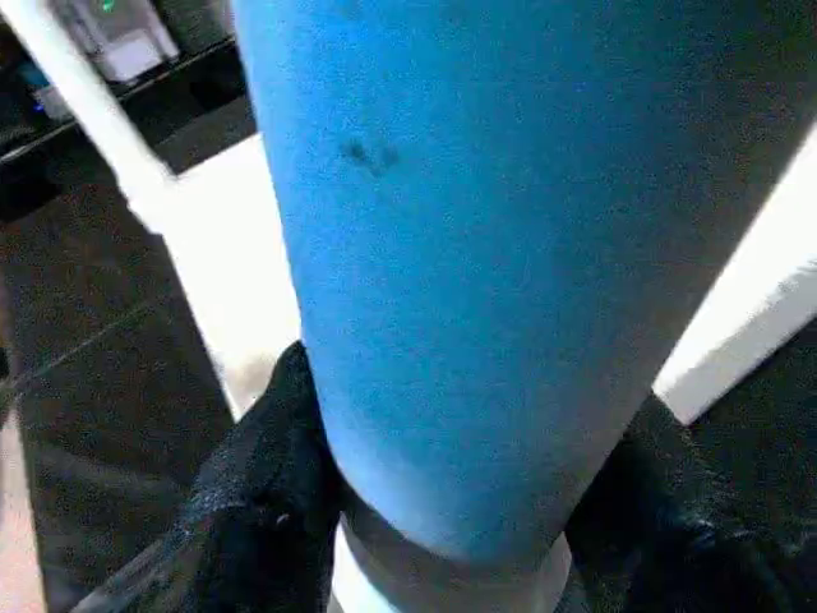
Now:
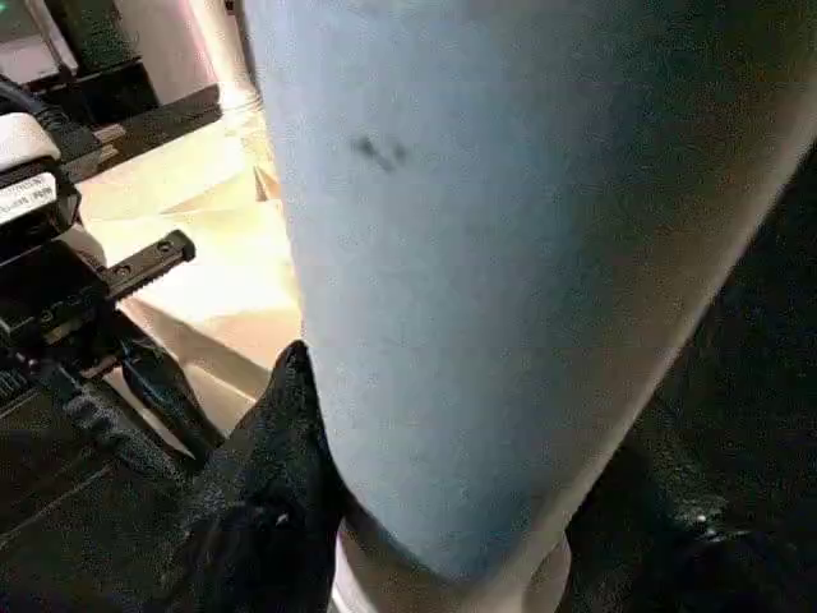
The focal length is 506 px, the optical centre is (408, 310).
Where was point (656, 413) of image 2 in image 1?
on the gripper
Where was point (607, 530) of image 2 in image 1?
on the gripper
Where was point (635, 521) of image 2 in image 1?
on the gripper
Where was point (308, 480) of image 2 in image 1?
on the gripper
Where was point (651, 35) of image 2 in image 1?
on the gripper
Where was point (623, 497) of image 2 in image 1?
on the gripper
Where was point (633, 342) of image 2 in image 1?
on the gripper
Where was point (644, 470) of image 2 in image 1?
on the gripper
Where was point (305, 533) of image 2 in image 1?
on the gripper
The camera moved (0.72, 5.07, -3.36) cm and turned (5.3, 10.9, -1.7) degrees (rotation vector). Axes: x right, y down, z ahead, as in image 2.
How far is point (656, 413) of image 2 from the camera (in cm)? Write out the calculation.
Match in image 1: it moves with the camera, so can't triangulate
Depth by eye ≈ 8.2 cm
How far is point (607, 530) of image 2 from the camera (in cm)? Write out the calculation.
Match in image 1: it moves with the camera, so can't triangulate
Depth by eye ≈ 7.8 cm
